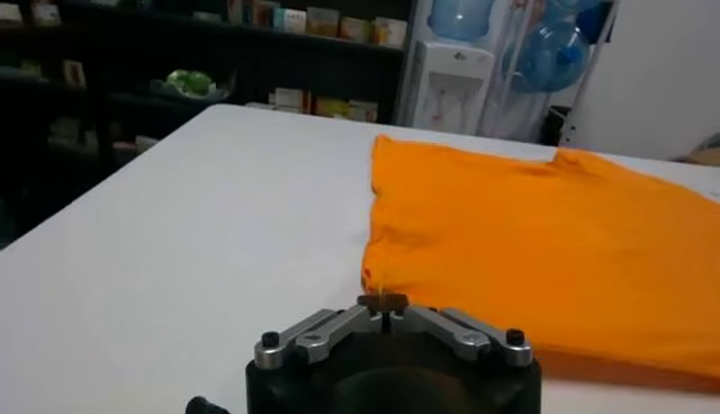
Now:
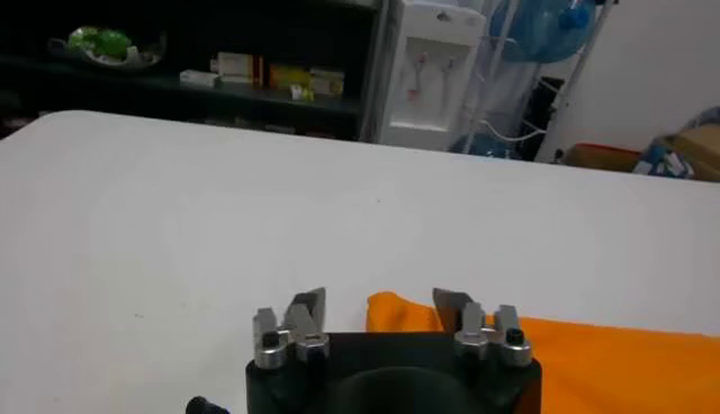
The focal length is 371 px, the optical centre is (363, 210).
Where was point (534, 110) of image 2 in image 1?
[546, 135]
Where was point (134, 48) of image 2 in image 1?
[213, 85]
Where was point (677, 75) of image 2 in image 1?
[680, 103]
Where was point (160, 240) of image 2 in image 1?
[287, 155]
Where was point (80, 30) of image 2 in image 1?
[175, 73]
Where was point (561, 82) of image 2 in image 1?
[568, 110]
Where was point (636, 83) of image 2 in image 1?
[641, 111]
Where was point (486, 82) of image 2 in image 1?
[501, 111]
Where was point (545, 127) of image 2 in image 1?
hidden
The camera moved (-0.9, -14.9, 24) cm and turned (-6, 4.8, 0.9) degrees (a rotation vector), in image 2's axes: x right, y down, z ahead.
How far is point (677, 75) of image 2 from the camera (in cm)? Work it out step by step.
Match in image 1: (680, 103)
Lens distortion: small
Without the rotation = (680, 103) rotated by (6, -4.8, -0.9) degrees = (638, 63)
Parallax in x = 638 − 677 = -39 px
Pixels from centre = 638 − 363 = 275 px
Depth = (focal length × move right − pixels from centre × move ahead) / parallax = (371 × (-0.9) − 275 × 24) / (-39) = (-333.9 − 6600) / (-39) = -6933.9 / (-39) = 177.8 cm
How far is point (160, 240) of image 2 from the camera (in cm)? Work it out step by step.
Match in image 1: (287, 155)
Lens distortion: small
Without the rotation = (287, 155) rotated by (6, -4.8, -0.9) degrees = (251, 114)
Parallax in y = 114 − 240 = -126 px
Pixels from centre = 114 − 210 = -96 px
Depth = (focal length × move down − pixels from centre × move ahead) / parallax = (371 × (-14.9) − (-96) × 24) / (-126) = (-5527.9 − (-2304)) / (-126) = -3223.9 / (-126) = 25.6 cm
